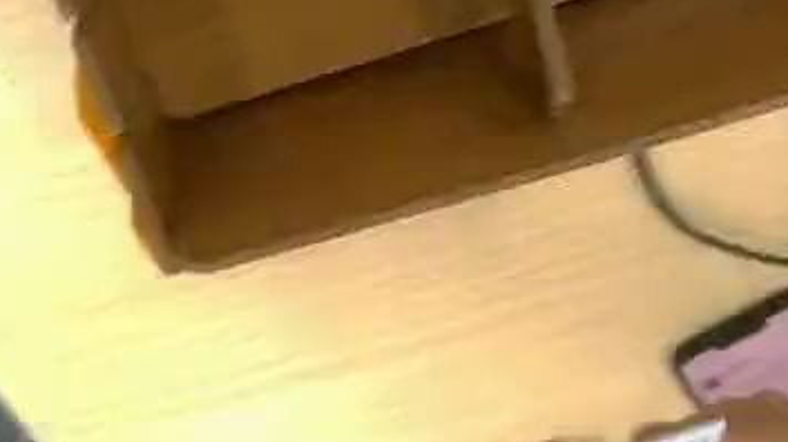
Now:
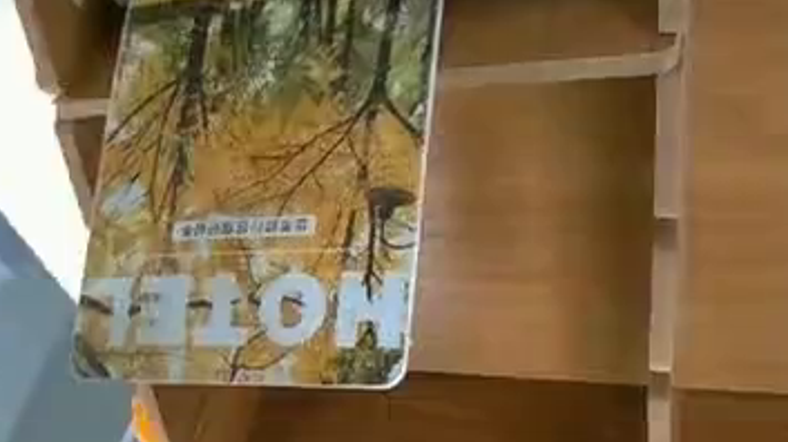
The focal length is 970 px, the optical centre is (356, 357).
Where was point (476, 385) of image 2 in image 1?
[353, 77]
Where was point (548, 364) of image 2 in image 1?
[406, 35]
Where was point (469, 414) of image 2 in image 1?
[356, 93]
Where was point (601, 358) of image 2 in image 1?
[446, 12]
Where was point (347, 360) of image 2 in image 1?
out of view
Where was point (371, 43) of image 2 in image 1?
out of view
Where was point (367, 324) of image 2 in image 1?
out of view
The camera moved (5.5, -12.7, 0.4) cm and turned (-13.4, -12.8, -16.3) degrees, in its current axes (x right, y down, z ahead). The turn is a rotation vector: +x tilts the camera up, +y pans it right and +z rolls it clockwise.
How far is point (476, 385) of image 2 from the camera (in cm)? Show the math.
In image 1: (353, 77)
Lens distortion: small
With the camera's turn undone = (353, 77) rotated by (13.4, 12.8, 16.3) degrees = (709, -160)
Shift in y = -160 − 385 = -545 px
Pixels from centre = -160 − 357 = -517 px
Depth = (focal length × move down − pixels from centre × move ahead) / shift = (970 × (-12.7) − (-517) × 0.4) / (-545) = (-12319 − (-206.8)) / (-545) = -12112.2 / (-545) = 22.2 cm
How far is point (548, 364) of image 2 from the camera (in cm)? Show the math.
In image 1: (406, 35)
Lens distortion: small
With the camera's turn undone = (406, 35) rotated by (13.4, 12.8, 16.3) degrees = (789, -200)
Shift in y = -200 − 364 = -564 px
Pixels from centre = -200 − 357 = -557 px
Depth = (focal length × move down − pixels from centre × move ahead) / shift = (970 × (-12.7) − (-557) × 0.4) / (-564) = (-12319 − (-222.8)) / (-564) = -12096.2 / (-564) = 21.4 cm
